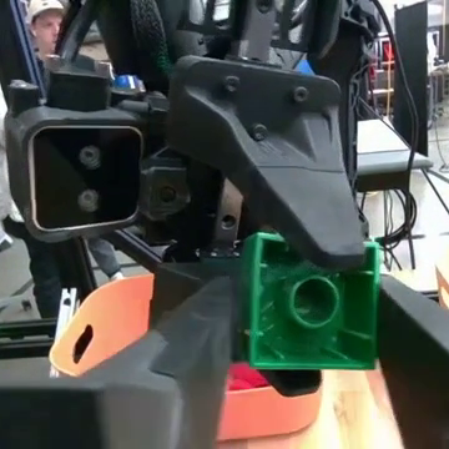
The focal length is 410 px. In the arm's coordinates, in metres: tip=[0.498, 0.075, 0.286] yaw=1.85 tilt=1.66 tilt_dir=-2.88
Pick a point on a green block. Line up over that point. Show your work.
Green block: pixel (308, 304)
Where the gripper would land: (296, 294)
Error right in the picture ~ 0.002 m
Error up in the picture ~ -0.007 m
Picture right, in the arm's axes = (cos(yaw), sin(yaw)) = (cos(1.85), sin(1.85)) = (-0.276, 0.961)
Picture up, in the arm's axes = (-sin(yaw), cos(yaw)) = (-0.961, -0.276)
Move = error right * picture right + error up * picture up = 0.002 * (-0.276, 0.961) + (-0.007) * (-0.961, -0.276) = (0.006, 0.004) m
Target = tip + move = (0.498, 0.075) + (0.006, 0.004) = (0.504, 0.079) m
Length of the move = sqrt(0.006**2 + 0.004**2) = 0.007 m
Lined up before the move (within 0.02 m)? 0.007 < 0.02, so yes
